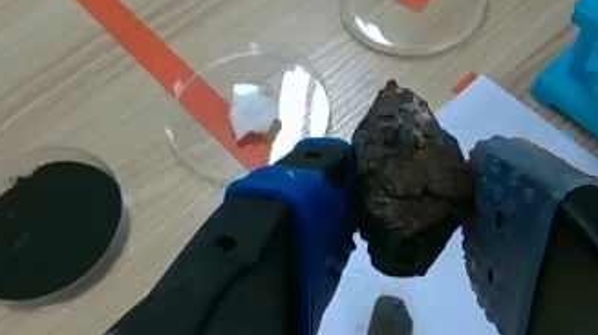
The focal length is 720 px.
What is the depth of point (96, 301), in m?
0.347
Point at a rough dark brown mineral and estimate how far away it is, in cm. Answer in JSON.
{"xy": [416, 182], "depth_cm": 14.3}
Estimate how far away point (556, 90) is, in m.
0.384
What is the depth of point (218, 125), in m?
0.398
